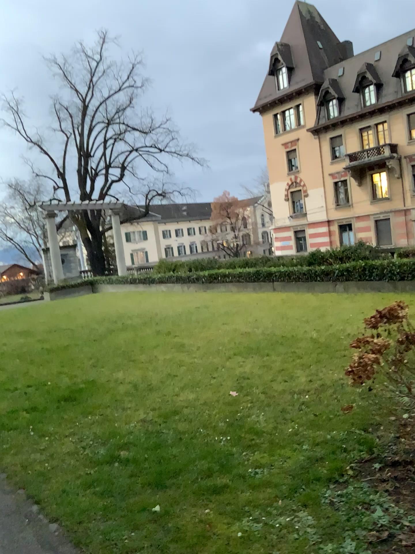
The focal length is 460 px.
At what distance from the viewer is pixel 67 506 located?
290 cm

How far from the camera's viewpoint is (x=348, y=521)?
239cm

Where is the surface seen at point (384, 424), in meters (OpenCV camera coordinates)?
(1.13, 0.97, 2.91)

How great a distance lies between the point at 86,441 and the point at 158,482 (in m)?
1.08

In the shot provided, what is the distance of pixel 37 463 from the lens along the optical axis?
3.62 metres

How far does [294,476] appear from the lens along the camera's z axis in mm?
2891

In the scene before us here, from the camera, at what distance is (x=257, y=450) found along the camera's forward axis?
10.9 feet

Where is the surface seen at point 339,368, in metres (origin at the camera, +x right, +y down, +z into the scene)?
(1.42, 1.04, 4.93)

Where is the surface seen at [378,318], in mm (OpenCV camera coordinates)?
(1153, 316, 3092)

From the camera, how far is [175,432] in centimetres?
385

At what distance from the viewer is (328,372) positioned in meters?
4.81

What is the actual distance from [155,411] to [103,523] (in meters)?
1.79

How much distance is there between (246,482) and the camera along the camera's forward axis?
9.50 ft

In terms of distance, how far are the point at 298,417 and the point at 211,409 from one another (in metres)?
0.88

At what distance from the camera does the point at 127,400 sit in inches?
191
